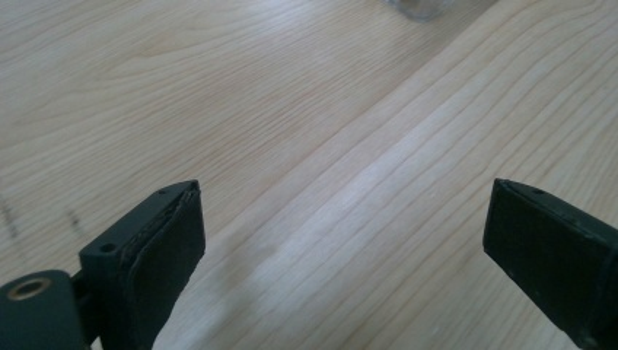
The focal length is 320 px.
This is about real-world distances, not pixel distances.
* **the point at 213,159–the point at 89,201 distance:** 2.1 inches.
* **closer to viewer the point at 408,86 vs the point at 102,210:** The point at 102,210.
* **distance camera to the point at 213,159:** 5.5 inches.
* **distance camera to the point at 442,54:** 6.5 inches.
